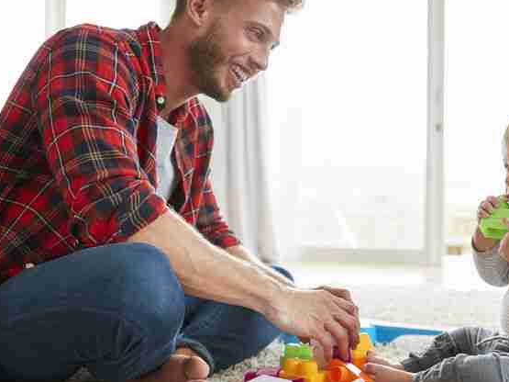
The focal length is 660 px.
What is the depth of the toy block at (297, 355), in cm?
113.3
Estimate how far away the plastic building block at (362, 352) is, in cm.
123.4
